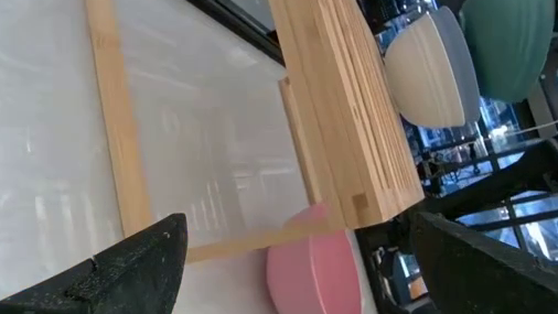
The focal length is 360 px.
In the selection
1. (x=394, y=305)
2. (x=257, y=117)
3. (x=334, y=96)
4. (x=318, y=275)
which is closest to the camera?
(x=334, y=96)

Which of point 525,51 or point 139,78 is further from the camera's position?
point 525,51

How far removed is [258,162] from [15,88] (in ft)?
0.98

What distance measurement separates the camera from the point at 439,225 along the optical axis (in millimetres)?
94

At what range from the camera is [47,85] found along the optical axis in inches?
9.04

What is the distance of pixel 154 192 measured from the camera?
286mm

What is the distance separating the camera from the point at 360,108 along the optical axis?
209 mm

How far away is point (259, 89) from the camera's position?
55.2 centimetres

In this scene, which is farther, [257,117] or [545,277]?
[257,117]

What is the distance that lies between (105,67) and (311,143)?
0.592 ft

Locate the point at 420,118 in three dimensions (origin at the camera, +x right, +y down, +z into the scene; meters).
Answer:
(0.185, -0.050, 0.474)

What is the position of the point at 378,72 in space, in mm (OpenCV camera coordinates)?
(116, -99, 424)

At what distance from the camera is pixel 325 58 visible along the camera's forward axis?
19.1cm

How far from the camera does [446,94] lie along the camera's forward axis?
0.43m

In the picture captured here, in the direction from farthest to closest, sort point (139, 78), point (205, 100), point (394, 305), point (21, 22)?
point (394, 305) → point (205, 100) → point (139, 78) → point (21, 22)

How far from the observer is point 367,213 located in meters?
0.18

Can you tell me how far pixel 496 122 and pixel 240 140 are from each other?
4.42 metres

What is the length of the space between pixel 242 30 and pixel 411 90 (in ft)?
0.84

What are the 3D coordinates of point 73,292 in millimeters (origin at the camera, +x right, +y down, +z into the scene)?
(-35, 23, 59)

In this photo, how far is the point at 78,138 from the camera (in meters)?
0.24

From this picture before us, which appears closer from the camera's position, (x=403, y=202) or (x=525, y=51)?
(x=403, y=202)

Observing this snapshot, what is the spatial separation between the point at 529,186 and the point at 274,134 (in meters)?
0.46

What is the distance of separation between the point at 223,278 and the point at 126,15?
258 mm
